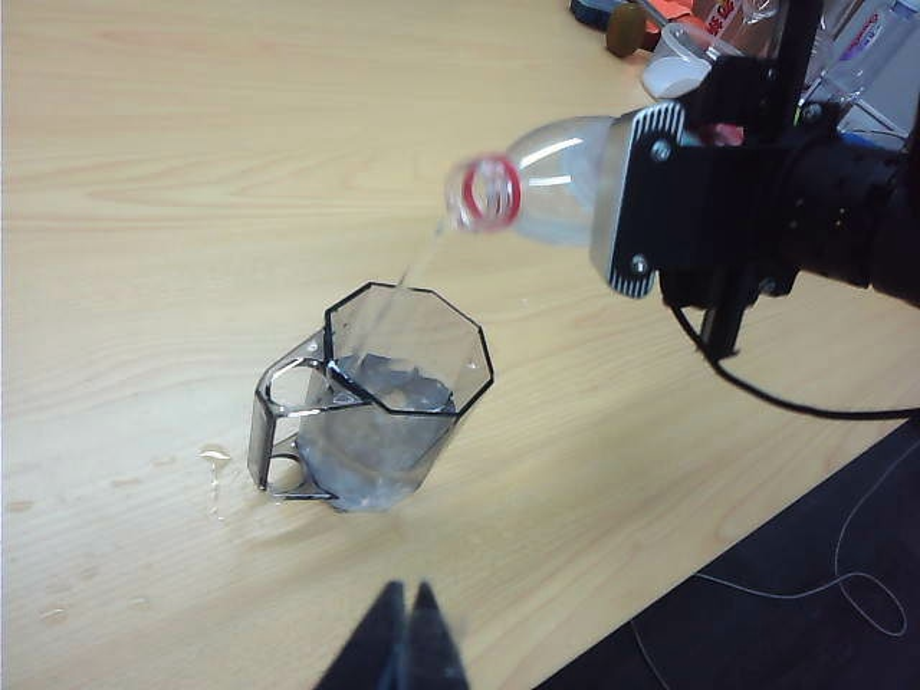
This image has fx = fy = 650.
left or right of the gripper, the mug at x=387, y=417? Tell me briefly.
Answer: Left for the mug at x=387, y=417.
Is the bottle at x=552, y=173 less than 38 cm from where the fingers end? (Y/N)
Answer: Y
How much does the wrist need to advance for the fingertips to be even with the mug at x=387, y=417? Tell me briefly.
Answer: 15.6 cm from the fingertips.
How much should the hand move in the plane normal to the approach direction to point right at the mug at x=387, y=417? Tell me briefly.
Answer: The gripper should go 2.7 cm left and 7.7 cm down.
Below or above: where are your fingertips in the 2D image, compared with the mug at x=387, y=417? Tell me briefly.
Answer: The fingertips appear below the mug at x=387, y=417 in the 2D image.
